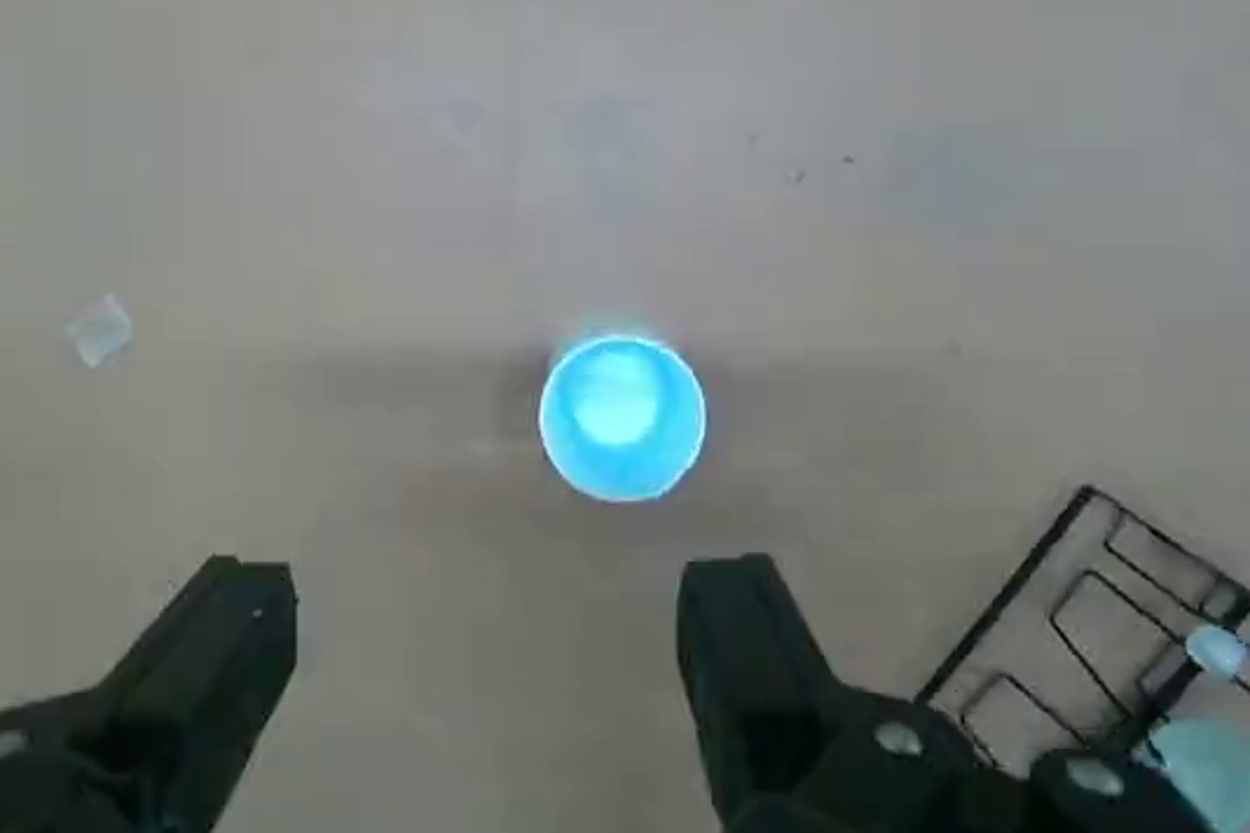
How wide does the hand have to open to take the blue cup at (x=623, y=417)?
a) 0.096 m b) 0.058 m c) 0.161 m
a) 0.096 m
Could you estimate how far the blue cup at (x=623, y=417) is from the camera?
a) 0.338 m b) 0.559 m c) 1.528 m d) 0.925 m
b) 0.559 m
